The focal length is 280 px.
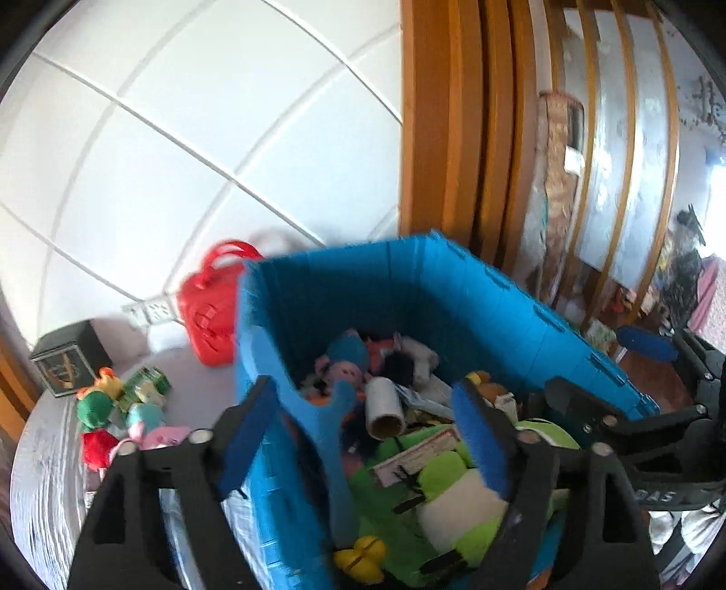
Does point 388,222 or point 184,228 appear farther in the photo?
point 388,222

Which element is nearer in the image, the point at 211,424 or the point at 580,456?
the point at 580,456

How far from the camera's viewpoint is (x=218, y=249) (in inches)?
23.90

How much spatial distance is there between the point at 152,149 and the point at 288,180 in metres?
0.375

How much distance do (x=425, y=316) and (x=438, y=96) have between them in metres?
0.584

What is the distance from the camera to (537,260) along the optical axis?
3.077 ft

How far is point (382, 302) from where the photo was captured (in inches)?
25.78

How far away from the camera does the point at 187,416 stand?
0.524m

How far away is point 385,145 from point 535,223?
2.147 ft

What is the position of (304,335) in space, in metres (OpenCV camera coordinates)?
(-0.130, 0.065, 0.615)

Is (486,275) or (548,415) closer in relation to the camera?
(548,415)

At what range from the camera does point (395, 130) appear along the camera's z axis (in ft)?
2.253

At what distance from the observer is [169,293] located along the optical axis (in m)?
0.650

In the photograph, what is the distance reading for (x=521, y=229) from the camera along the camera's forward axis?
915 mm

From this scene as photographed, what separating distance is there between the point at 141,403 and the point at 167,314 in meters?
0.287

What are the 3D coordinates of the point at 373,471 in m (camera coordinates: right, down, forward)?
(0.013, 0.189, 0.280)

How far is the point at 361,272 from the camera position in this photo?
1.972ft
